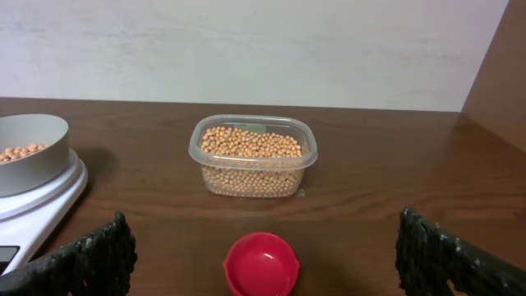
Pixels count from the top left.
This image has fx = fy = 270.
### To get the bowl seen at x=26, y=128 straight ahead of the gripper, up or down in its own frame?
Down

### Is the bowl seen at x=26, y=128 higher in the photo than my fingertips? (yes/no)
Yes

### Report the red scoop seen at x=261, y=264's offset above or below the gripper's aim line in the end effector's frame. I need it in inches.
5.3 in down

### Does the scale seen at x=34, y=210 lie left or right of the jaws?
Left

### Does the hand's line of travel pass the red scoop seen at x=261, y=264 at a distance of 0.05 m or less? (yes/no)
No

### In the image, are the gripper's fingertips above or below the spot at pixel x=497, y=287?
Above

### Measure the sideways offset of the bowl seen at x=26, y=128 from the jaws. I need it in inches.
11.7 in left

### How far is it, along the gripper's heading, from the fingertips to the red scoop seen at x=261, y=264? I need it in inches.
4.4 in

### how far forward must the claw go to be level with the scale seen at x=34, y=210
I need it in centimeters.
15.8 cm

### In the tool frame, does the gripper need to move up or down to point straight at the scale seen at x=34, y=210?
Down

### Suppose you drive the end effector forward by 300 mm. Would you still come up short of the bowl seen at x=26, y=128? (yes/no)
No

